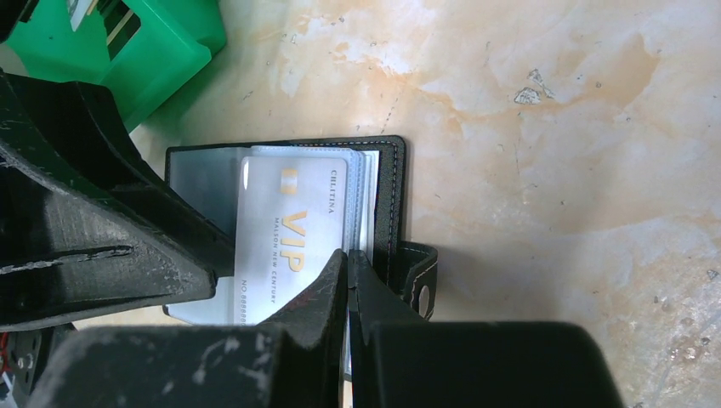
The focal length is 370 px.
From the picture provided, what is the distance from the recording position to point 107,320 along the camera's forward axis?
27.7 cm

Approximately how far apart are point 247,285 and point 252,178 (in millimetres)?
49

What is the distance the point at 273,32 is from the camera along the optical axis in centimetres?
18.6

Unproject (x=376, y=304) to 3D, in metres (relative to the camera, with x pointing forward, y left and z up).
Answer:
(0.089, -0.004, -0.024)

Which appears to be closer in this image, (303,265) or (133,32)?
(303,265)

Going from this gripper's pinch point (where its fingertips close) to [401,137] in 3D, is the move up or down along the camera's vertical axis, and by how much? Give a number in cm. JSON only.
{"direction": "up", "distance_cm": 4.8}

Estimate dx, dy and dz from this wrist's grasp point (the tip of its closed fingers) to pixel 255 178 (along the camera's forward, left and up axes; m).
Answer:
(0.019, 0.044, 0.033)

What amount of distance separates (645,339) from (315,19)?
6.98 inches

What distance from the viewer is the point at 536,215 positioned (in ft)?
0.40

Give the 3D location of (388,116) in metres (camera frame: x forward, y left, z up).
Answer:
(0.151, -0.012, 0.037)

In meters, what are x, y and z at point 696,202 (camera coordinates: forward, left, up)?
(0.100, -0.093, 0.001)

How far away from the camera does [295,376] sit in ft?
0.13

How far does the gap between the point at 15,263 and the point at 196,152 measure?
89 mm

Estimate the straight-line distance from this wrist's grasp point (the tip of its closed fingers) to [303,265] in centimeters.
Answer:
2.3

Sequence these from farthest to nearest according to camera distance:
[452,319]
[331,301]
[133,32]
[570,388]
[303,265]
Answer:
[133,32] → [303,265] → [452,319] → [331,301] → [570,388]

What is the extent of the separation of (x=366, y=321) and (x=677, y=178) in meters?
0.10

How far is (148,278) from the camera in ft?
0.47

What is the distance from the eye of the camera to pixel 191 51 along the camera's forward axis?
0.567 feet

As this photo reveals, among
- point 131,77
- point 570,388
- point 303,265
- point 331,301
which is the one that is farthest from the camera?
point 131,77

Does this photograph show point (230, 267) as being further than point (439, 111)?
Yes

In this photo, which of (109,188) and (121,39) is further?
(121,39)

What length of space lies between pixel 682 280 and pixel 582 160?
0.04 m

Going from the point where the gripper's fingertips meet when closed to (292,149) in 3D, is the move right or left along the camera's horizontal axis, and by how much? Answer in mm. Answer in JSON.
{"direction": "left", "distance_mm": 26}

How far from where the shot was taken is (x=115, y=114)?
0.19 metres

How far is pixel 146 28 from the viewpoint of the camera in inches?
6.82

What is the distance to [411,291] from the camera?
12.2cm

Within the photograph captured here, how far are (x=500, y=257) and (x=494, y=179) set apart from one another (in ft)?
0.09
